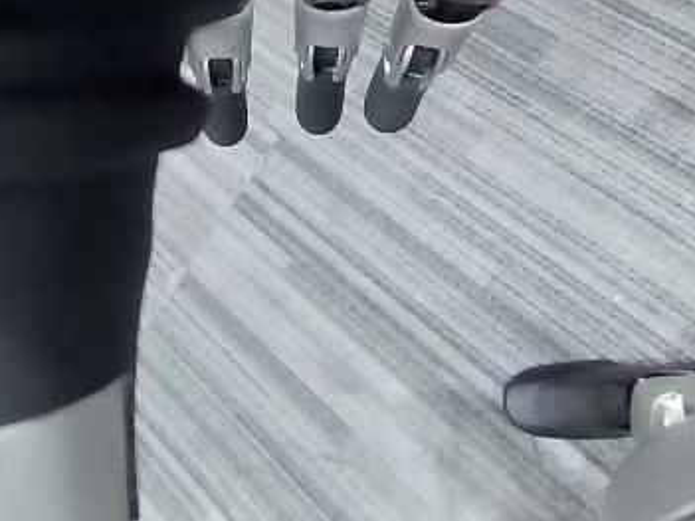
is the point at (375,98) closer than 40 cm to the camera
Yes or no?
Yes
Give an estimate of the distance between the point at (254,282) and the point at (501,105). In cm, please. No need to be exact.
33 cm
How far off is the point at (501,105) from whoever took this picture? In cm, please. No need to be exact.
63 cm
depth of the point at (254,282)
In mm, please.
699 mm
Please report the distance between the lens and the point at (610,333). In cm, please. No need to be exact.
58 cm
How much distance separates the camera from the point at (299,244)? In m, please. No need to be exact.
0.68 m
